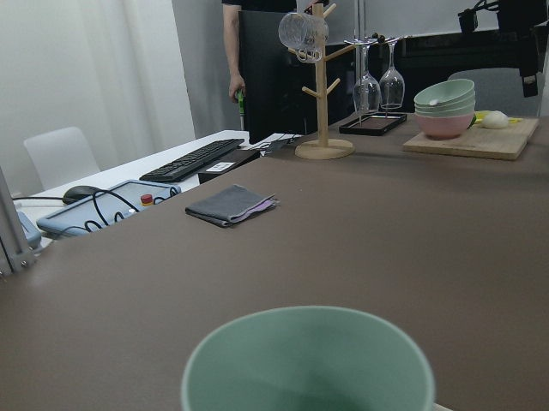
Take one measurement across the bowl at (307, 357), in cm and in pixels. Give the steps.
Physical size ≈ 9.4 cm
Edges: (190, 358), (425, 358)
Apparent size = 425 - 190 = 235 px
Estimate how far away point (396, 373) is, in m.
0.164
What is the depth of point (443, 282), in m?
0.456
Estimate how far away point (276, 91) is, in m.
1.154
